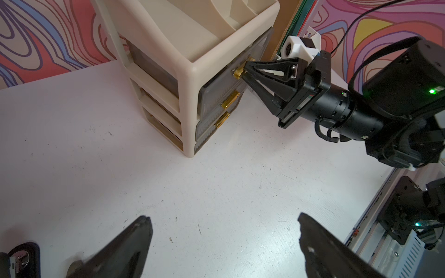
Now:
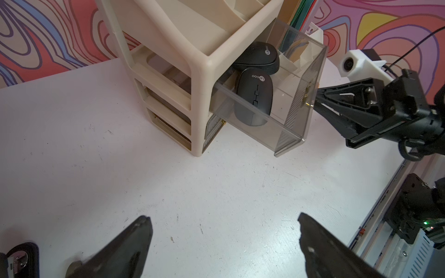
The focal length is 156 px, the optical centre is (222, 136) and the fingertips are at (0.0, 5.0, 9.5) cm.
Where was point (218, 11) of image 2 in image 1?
[211, 19]
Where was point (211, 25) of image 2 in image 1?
[204, 31]
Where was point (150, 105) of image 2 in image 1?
[145, 104]
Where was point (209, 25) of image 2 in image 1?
[202, 32]
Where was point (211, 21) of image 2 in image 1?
[204, 28]
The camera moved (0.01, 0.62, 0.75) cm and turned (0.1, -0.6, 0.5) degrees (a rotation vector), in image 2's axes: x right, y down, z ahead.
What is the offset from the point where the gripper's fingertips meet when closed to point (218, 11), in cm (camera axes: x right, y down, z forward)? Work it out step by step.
In image 1: (211, 19)
Lens distortion: small
Without the rotation = (211, 19) rotated by (-0.1, 0.6, -0.5) degrees = (212, 20)
Disparity in y = 20 − 11 = 9 px, too small to triangulate
Estimated depth ≈ 19.8 cm
Right of the camera ≈ -0.6 cm
Down from the camera ≈ -14.9 cm
Offset = (right, down, depth) − fingertips = (-0.6, -14.9, 19.8) − (0.0, 5.0, 9.5) = (-0.6, -19.9, 10.3) cm
Is that point where the fingertips would close? no
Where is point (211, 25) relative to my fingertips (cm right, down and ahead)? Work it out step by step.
In image 1: (204, 31)
Lens distortion: small
Without the rotation = (204, 31) rotated by (-0.1, 0.6, -0.5) degrees = (205, 32)
Disparity in y = 32 − 25 = 7 px, too small to triangulate
Estimated depth ≈ 20.7 cm
Right of the camera ≈ -1.5 cm
Down from the camera ≈ -13.9 cm
Offset = (right, down, depth) − fingertips = (-1.5, -13.9, 20.7) − (0.0, 5.0, 9.5) = (-1.5, -18.9, 11.2) cm
Is that point where the fingertips would close? no
